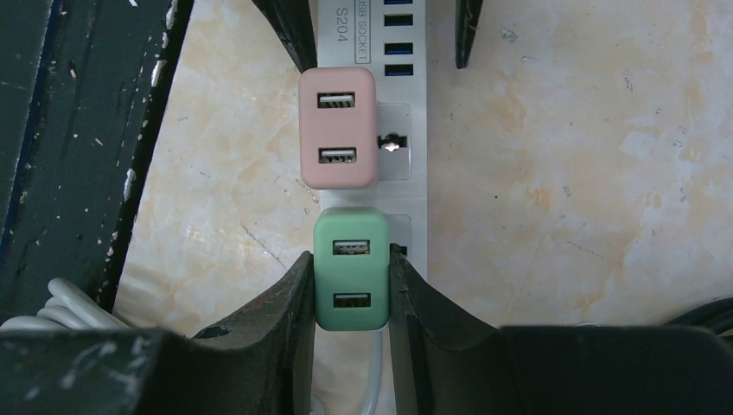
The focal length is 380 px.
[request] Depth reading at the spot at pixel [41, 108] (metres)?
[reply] 0.206 m.
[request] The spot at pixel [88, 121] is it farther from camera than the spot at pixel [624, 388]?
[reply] Yes.
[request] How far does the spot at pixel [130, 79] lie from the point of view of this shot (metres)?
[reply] 0.203 m.
